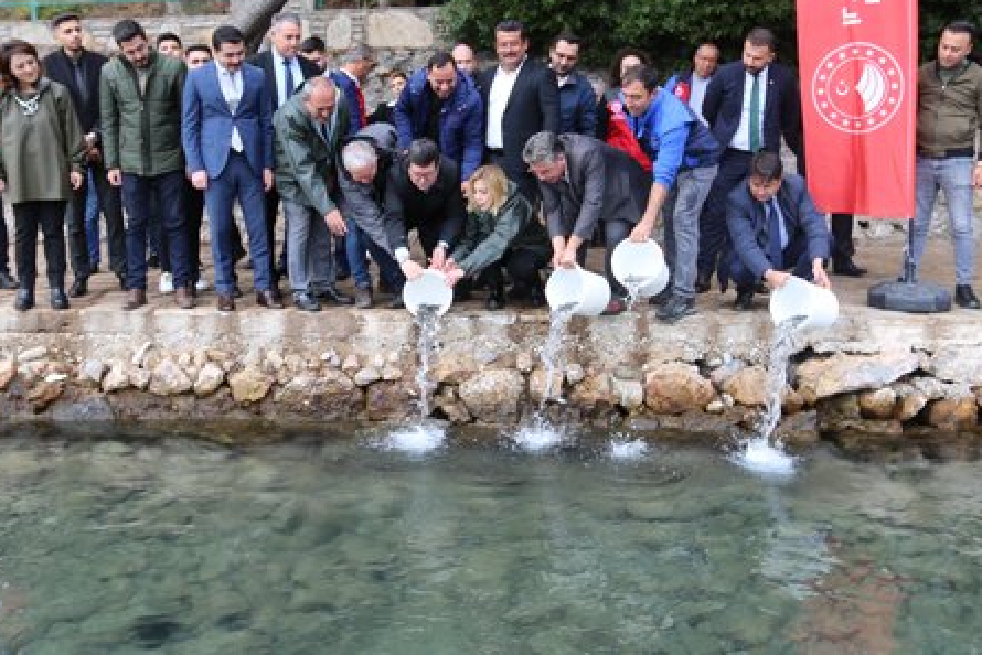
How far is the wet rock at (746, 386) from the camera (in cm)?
629.3
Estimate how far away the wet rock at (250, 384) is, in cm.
654.3
